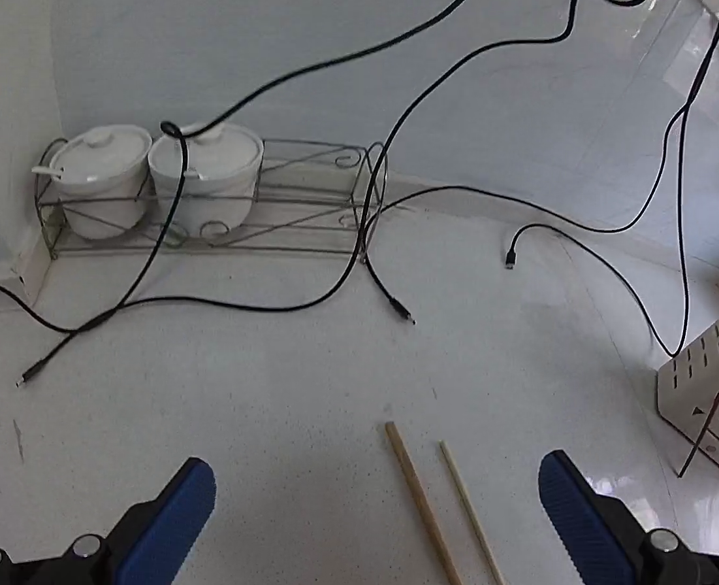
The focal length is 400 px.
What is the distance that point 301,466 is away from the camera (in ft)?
0.802

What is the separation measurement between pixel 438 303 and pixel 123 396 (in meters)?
0.280

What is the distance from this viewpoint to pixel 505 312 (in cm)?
38.5

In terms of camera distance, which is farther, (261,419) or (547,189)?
(547,189)

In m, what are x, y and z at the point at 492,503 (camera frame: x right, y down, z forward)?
(0.097, 0.151, 0.252)

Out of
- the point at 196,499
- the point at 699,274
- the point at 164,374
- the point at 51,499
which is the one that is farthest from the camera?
the point at 699,274

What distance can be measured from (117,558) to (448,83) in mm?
416

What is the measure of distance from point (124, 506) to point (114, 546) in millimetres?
185

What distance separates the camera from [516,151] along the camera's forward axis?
0.420 meters

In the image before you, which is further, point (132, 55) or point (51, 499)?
point (132, 55)

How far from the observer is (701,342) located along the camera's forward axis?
32.1cm

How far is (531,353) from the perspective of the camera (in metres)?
0.357

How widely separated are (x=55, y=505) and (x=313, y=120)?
1.280 ft

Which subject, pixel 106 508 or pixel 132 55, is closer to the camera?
pixel 106 508

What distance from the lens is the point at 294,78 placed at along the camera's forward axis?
33.5 centimetres

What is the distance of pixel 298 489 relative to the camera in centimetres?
23.4

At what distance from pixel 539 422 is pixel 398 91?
33.3cm

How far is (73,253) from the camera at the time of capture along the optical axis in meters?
0.314

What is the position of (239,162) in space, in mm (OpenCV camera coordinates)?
(-96, -106, 302)

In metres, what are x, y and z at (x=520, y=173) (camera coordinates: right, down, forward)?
(0.190, -0.149, 0.445)

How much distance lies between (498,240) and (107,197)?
416mm

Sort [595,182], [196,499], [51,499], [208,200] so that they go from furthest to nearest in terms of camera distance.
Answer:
[595,182], [208,200], [51,499], [196,499]

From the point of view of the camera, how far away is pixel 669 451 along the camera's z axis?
31.8cm
